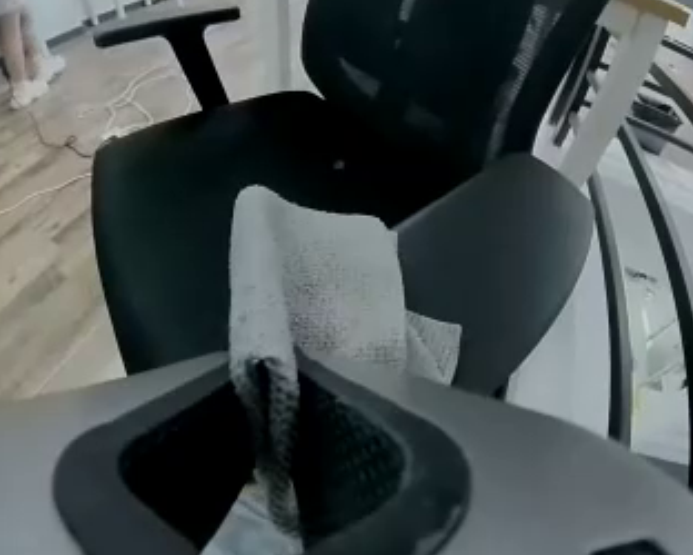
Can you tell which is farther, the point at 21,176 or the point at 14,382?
the point at 21,176

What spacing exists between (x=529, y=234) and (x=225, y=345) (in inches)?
10.64

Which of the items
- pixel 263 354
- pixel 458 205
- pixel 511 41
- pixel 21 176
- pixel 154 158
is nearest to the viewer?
pixel 263 354

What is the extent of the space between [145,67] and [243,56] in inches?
24.57

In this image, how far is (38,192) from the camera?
2.938ft

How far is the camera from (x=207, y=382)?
87mm

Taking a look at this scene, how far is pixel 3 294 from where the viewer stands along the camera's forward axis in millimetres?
681

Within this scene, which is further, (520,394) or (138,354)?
(520,394)

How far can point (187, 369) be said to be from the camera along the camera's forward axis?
9.2cm

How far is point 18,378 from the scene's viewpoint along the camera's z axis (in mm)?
594

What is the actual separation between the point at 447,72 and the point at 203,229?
363 mm

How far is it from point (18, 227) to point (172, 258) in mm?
1001

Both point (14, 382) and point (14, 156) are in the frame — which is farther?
point (14, 156)

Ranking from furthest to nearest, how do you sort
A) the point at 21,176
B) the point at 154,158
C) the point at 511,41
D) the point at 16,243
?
the point at 21,176
the point at 16,243
the point at 154,158
the point at 511,41

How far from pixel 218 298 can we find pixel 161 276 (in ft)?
0.250

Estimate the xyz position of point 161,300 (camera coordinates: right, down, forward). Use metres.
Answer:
(-0.196, 0.033, 0.330)

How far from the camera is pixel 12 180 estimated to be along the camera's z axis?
2.953 ft

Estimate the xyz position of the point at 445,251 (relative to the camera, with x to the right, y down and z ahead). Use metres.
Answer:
(0.049, -0.012, 0.169)

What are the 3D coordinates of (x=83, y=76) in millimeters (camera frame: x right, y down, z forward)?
(-1601, -1169, 1391)

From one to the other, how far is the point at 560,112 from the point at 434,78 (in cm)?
118.8

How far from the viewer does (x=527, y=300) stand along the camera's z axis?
0.165 metres

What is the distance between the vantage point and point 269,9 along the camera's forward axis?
0.546 m

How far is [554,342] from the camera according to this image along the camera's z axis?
0.733 m
